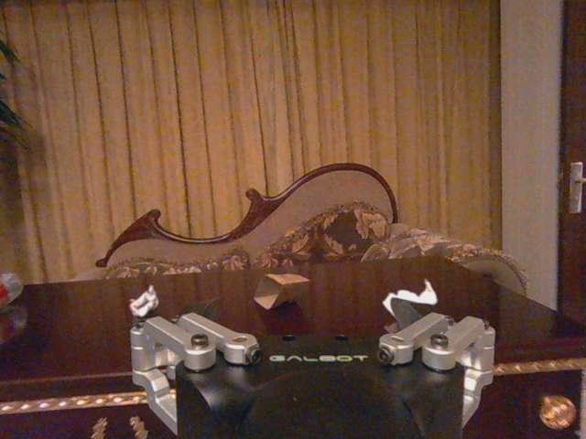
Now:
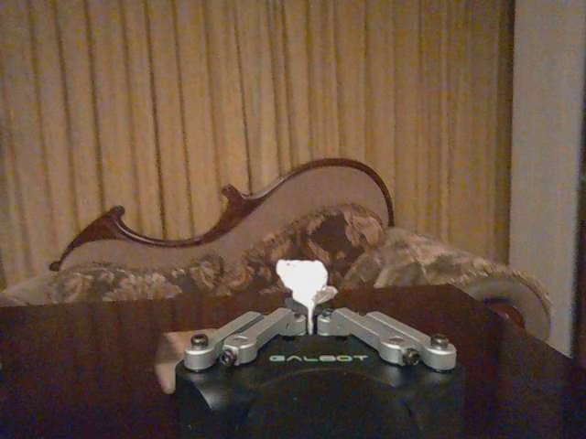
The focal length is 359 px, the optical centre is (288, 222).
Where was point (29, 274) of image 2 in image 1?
[70, 272]
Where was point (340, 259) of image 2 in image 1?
[352, 250]
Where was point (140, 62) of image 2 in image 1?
[167, 81]
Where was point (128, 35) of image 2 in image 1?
[156, 58]
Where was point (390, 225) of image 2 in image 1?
[394, 220]
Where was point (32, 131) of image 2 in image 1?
[72, 145]
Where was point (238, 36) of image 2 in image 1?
[254, 56]
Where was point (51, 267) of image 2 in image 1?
[98, 264]
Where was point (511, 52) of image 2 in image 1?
[500, 63]
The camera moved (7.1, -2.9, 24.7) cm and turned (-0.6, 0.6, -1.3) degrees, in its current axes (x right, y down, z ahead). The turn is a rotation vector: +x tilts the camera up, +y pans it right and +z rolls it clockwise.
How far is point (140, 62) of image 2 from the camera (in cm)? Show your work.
Match in image 1: (167, 81)
Lens distortion: small
Corrected for the turn = (167, 81) rotated by (0.6, -0.6, 1.3) degrees = (166, 73)
Disparity in x = 166 - 140 = 26 px
Pixels from centre = 166 - 288 = -122 px
Depth = (focal length · move right - pixels from centre · move ahead) / disparity = (359 · 7.1 - (-122) · 24.7) / 26 = (2548.9 - (-3013.4)) / 26 = 5562.3 / 26 = 213.9 cm
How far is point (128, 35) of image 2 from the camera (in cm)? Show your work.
Match in image 1: (156, 58)
Lens distortion: small
Corrected for the turn = (156, 58) rotated by (0.6, -0.6, 1.3) degrees = (155, 50)
Disparity in x = 155 - 128 = 27 px
Pixels from centre = 155 - 288 = -133 px
Depth = (focal length · move right - pixels from centre · move ahead) / disparity = (359 · 7.1 - (-133) · 24.7) / 27 = (2548.9 - (-3285.1)) / 27 = 5834 / 27 = 216.1 cm
